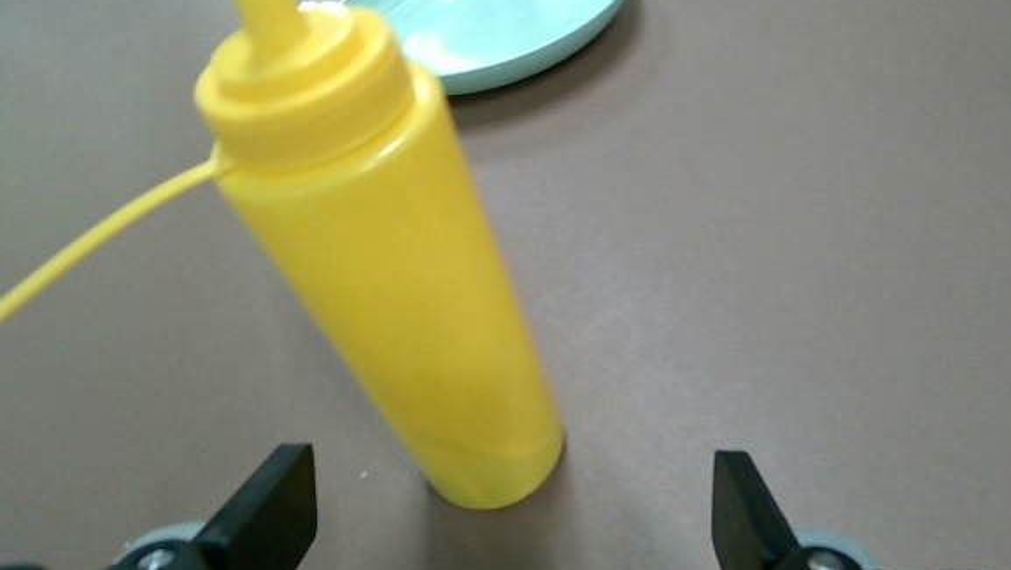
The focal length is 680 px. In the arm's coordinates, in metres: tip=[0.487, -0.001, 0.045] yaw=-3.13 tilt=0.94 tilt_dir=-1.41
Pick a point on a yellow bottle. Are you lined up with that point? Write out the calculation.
Yellow bottle: pixel (344, 171)
Going straight down, the gripper lands at: (567, 547)
Error right in the image ≈ -0.010 m
Error up in the image ≈ 0.014 m
Image right, in the arm's axes = (cos(yaw), sin(yaw)) = (cos(-3.13), sin(-3.13)) = (-1.000, -0.012)
Image up, in the arm's axes = (-sin(yaw), cos(yaw)) = (0.012, -1.000)
Move = error right · image right + error up · image up = -0.010 · (-1.000, -0.012) + 0.014 · (0.012, -1.000) = (0.010, -0.014) m
New position = tip + move = (0.487, -0.001) + (0.010, -0.014) = (0.497, -0.015) m
Distance to move = √(0.010² + (-0.014)²) = 0.017 m
Lined up (within 0.02 m)? 0.017 < 0.02, so yes
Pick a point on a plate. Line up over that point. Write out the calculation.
Plate: pixel (487, 4)
Going straight down, the gripper lands at: (567, 547)
Error right in the image ≈ -0.044 m
Error up in the image ≈ 0.349 m
Image right, in the arm's axes = (cos(yaw), sin(yaw)) = (cos(-3.13), sin(-3.13)) = (-1.000, -0.012)
Image up, in the arm's axes = (-sin(yaw), cos(yaw)) = (0.012, -1.000)
Move = error right · image right + error up · image up = -0.044 · (-1.000, -0.012) + 0.349 · (0.012, -1.000) = (0.048, -0.348) m
New position = tip + move = (0.487, -0.001) + (0.048, -0.348) = (0.535, -0.349) m
Distance to move = √(0.048² + (-0.348)²) = 0.351 m
Lined up to begin with (within 0.02 m)? 0.351 ≥ 0.02, so no
